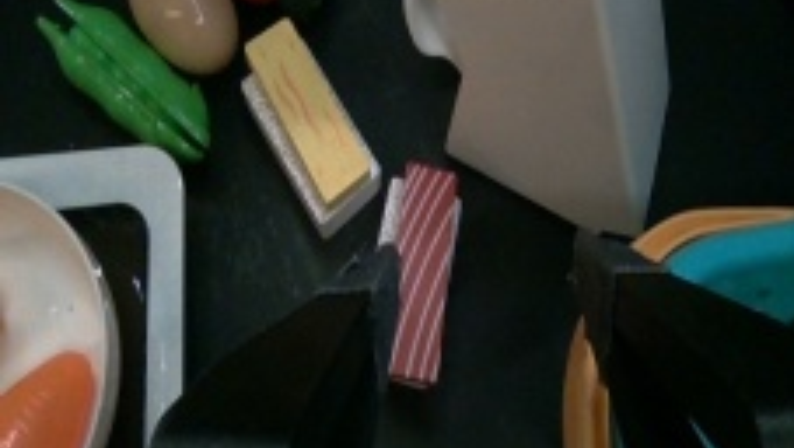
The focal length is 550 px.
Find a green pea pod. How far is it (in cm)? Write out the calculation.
Pixel: (106, 64)
Edge pixels: (69, 28), (209, 150)
Size in pixels = √((209 - 69)² + (150 - 28)²) = 186 px
True size ≈ 8.8 cm
Depth = focal length × true size / size in pixels = 550 × 8.8 / 186 = 26.0 cm
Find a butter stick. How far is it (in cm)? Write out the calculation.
Pixel: (313, 120)
Edge pixels: (269, 149), (341, 106)
Size in pixels = √((341 - 269)² + (149 - 106)²) = 84 px
True size ≈ 4.2 cm
Depth = focal length × true size / size in pixels = 550 × 4.2 / 84 = 27.5 cm
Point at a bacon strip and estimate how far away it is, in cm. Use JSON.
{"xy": [428, 274], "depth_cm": 25.5}
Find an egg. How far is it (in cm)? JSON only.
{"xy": [176, 1], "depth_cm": 27.7}
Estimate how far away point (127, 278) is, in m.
0.238
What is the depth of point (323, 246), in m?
0.282
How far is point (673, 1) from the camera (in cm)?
35.8
